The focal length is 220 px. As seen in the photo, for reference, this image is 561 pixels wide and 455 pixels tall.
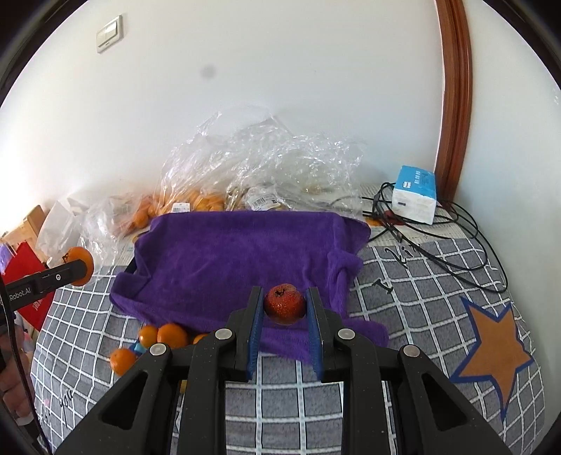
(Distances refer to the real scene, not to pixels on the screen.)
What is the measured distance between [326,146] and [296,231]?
0.508 ft

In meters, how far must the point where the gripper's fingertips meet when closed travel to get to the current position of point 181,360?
0.077

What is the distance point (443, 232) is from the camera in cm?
33.4

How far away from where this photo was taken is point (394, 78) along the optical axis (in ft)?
1.071

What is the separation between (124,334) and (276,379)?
229 millimetres

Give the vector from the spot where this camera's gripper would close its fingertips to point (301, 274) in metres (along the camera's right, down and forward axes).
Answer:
(0.021, 0.012, 0.159)

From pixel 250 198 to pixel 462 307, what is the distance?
388mm

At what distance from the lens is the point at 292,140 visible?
37.3 centimetres

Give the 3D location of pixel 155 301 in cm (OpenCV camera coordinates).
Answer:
(-19.0, 9.4, 26.7)

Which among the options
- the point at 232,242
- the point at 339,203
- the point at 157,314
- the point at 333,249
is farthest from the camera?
the point at 339,203

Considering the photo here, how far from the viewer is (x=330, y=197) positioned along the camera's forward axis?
0.408m

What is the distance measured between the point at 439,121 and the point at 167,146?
2.171 ft

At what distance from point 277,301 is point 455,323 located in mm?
252

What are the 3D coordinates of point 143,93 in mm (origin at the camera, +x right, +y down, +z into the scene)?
(-321, -329, 329)

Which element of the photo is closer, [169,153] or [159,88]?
[159,88]

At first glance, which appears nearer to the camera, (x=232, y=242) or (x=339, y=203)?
(x=232, y=242)

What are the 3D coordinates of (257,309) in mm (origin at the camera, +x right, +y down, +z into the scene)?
(-13, 32, 94)

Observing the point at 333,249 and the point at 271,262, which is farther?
the point at 271,262

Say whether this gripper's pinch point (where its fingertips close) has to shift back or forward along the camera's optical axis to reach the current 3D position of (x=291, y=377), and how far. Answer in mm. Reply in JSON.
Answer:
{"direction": "forward", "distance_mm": 63}

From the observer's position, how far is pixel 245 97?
368mm

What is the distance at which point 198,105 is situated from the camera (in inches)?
14.57

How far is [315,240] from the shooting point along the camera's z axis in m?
0.332

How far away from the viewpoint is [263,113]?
39.0cm

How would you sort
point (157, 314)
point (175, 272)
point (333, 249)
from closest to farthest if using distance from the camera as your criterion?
1. point (157, 314)
2. point (333, 249)
3. point (175, 272)

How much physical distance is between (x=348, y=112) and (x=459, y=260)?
362 mm

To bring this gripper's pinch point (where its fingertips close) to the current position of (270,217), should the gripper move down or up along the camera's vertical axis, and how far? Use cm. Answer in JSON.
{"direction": "up", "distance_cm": 7.1}

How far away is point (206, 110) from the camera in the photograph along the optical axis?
1.244 ft
